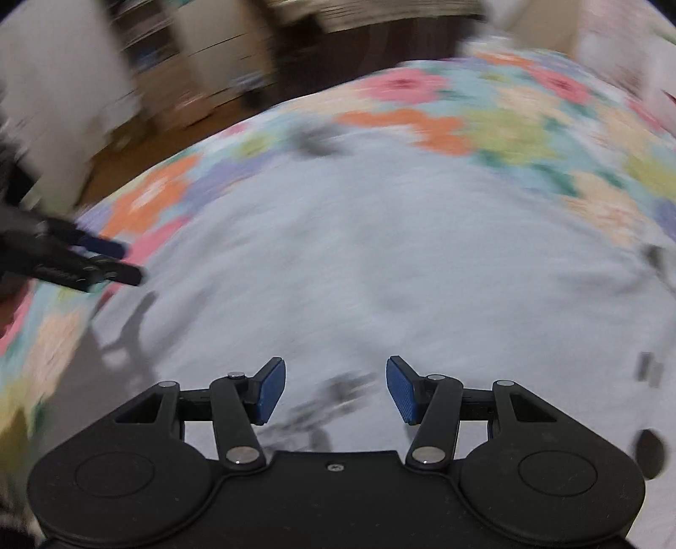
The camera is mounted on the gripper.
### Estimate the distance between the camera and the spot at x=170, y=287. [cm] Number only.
27.7

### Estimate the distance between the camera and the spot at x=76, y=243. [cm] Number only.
21.3

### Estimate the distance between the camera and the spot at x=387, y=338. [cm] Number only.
21.8

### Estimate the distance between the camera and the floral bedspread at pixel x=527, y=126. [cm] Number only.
36.4

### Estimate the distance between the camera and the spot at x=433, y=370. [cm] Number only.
19.6

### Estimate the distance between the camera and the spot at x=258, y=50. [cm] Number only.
143.6

